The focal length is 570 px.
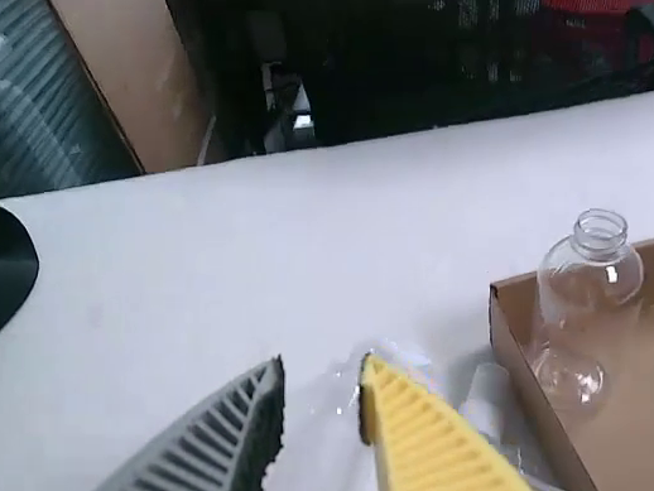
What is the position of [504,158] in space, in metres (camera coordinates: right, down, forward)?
(0.151, -0.074, 0.487)

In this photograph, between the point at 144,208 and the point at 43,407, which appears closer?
the point at 43,407

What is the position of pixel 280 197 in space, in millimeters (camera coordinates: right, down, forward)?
(-41, -43, 513)

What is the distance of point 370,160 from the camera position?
20.70 inches

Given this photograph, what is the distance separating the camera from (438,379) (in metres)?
0.34

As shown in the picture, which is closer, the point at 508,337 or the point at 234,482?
the point at 234,482

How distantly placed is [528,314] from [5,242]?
45.0 cm

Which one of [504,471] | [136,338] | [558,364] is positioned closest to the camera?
[504,471]

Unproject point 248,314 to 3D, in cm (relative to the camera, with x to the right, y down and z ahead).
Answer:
(-5.8, 5.1, 41.5)

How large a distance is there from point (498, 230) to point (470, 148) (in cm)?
11.5

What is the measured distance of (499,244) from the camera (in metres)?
0.41

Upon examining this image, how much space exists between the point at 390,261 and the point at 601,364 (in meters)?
0.17

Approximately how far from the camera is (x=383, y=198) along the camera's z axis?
1.574ft

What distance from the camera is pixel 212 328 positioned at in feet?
1.36

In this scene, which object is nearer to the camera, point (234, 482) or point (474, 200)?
point (234, 482)

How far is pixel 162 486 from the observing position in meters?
0.09

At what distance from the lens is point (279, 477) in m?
0.32

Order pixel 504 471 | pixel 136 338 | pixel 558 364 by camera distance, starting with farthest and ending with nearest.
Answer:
pixel 136 338
pixel 558 364
pixel 504 471

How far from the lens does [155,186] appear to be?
0.58 m

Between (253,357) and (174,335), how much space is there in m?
0.07

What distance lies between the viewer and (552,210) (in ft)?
1.40

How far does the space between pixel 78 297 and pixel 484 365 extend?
0.34m

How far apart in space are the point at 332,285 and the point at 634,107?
0.31 metres
